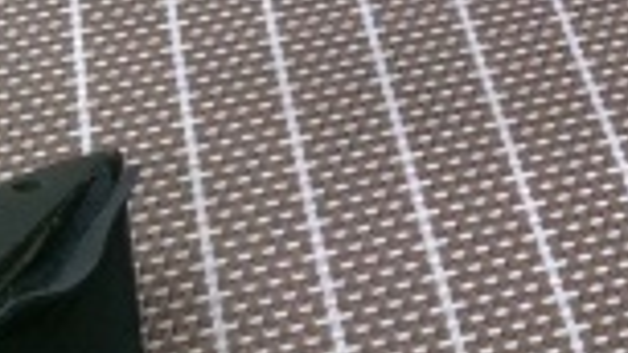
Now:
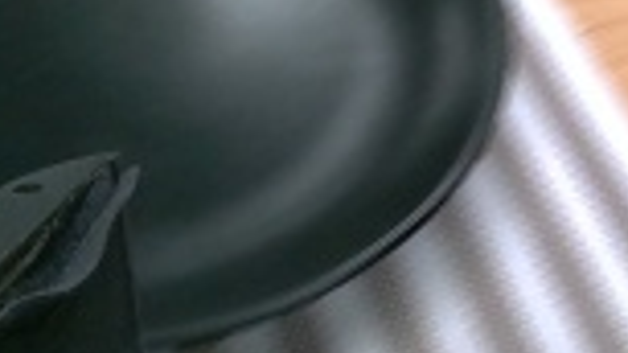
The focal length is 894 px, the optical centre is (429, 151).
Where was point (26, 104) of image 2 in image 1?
out of view
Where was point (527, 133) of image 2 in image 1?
out of view
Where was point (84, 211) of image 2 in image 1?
on the gripper
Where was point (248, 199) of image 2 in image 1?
out of view
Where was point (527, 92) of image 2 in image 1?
out of view
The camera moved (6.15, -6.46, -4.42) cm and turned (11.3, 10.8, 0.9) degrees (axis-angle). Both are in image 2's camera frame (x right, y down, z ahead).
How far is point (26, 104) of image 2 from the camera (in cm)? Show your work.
In image 1: out of view, so can't triangulate
Estimated depth ≈ 22.3 cm
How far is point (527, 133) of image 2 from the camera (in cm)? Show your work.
In image 1: out of view, so can't triangulate
Estimated depth ≈ 25.0 cm
